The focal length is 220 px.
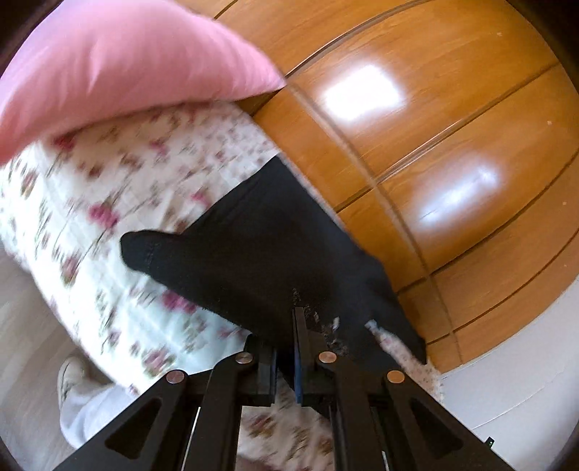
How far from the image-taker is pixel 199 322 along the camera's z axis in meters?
0.155

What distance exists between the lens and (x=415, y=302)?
716mm

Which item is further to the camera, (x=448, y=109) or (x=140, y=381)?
(x=448, y=109)

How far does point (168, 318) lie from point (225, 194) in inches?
6.97

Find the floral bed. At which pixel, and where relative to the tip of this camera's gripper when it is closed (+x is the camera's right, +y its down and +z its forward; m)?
(109, 203), offset (-0.137, -0.072, 0.000)

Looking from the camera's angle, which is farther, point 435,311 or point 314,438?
point 435,311

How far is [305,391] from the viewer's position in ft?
0.207

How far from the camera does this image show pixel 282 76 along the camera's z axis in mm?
471

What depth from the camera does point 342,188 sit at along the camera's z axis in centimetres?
59.7

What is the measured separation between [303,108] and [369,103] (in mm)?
180

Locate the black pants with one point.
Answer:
[261, 246]

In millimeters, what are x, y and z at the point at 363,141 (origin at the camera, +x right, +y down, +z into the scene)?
(211, -295, 519)

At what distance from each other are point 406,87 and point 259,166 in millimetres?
461

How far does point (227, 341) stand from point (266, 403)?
11.0 cm

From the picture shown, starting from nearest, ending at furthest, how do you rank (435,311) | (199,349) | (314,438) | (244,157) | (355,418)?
(355,418) < (199,349) < (314,438) < (244,157) < (435,311)

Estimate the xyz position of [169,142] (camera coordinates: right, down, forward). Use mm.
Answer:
(-141, -131, 220)

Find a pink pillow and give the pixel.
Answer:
[118,68]

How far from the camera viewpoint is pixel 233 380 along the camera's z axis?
0.206 ft

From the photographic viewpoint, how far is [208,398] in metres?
0.053

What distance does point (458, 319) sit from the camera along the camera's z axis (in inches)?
27.70
